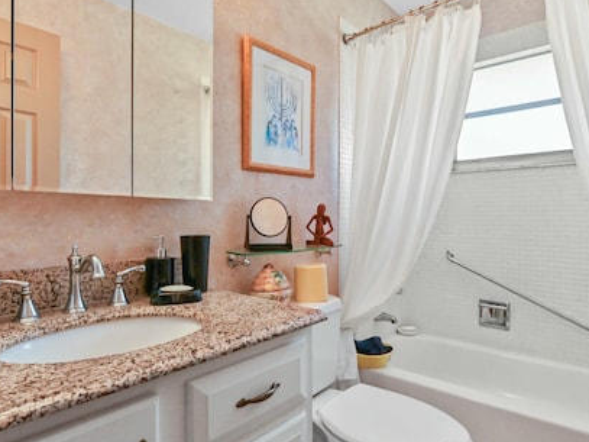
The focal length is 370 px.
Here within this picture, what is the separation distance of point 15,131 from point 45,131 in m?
0.07

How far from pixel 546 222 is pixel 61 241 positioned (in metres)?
2.32

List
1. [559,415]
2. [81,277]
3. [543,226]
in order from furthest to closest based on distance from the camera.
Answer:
[543,226] → [559,415] → [81,277]

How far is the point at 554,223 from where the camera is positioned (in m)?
2.04

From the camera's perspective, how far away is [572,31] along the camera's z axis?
4.23ft

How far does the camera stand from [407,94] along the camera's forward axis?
175 centimetres

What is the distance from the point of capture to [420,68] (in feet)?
5.68

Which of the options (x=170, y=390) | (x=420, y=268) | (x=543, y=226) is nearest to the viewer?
(x=170, y=390)

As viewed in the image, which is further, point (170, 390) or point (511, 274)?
point (511, 274)

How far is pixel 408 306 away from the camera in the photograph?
8.45ft

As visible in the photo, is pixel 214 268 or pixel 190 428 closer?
pixel 190 428

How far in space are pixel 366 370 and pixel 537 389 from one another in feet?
3.37

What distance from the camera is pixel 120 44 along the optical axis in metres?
1.20

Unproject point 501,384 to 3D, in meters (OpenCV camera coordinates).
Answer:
(1.22, 0.96, 2.11)

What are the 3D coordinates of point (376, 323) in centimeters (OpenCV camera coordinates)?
(52, 64, 229)

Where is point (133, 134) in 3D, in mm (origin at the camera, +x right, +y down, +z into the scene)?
(-508, -275, 1222)

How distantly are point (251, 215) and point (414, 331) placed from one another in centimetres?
149

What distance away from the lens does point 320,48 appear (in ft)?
6.47

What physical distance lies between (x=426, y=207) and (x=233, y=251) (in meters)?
0.87

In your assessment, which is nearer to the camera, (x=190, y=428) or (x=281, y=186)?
(x=190, y=428)

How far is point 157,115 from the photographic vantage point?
1280mm

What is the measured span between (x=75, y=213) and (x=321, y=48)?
1459 mm

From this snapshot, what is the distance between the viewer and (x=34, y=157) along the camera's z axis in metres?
1.02
